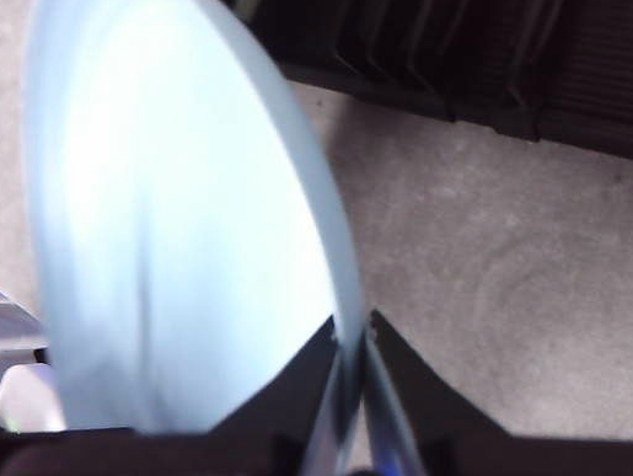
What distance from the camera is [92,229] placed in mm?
230

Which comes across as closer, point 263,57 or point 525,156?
point 263,57

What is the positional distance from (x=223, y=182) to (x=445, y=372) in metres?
0.20

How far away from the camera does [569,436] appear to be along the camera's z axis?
0.27 metres

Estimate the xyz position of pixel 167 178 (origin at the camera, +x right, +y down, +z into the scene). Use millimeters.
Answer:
(-50, -20, 191)

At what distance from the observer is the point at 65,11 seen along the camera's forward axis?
184 mm

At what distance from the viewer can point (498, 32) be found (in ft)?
0.97

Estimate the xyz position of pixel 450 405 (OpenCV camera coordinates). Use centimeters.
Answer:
(2.1, 2.7, 8.8)

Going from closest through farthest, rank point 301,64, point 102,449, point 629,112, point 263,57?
point 102,449, point 263,57, point 629,112, point 301,64

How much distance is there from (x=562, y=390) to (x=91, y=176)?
9.51 inches

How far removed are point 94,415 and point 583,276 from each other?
9.19 inches

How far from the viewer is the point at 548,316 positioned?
11.18 inches

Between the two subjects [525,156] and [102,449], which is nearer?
[102,449]

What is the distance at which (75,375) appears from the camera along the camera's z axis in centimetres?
23.1

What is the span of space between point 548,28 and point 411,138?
10.2cm

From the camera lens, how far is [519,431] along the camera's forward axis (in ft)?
0.94

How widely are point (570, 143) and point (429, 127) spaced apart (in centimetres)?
8.5

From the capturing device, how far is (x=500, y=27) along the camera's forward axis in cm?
29.4

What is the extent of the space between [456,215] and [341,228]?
21.5 centimetres

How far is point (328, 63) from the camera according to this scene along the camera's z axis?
360mm

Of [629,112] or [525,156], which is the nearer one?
[629,112]

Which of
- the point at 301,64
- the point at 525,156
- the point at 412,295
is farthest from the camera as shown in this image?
the point at 301,64

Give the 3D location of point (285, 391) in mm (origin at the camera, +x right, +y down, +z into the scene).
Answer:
(-5, 25, 93)
